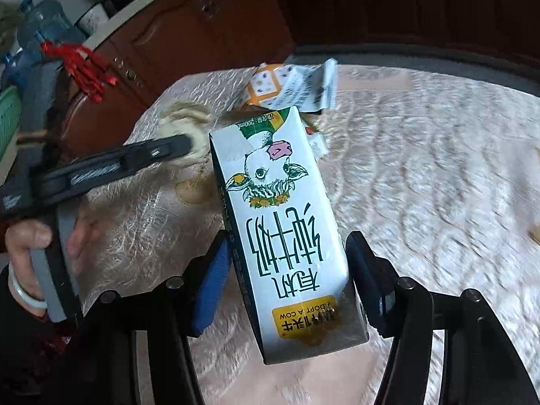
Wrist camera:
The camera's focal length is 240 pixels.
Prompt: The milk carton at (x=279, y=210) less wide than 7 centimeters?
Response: yes

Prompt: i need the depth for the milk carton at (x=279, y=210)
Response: ~10.1 centimeters

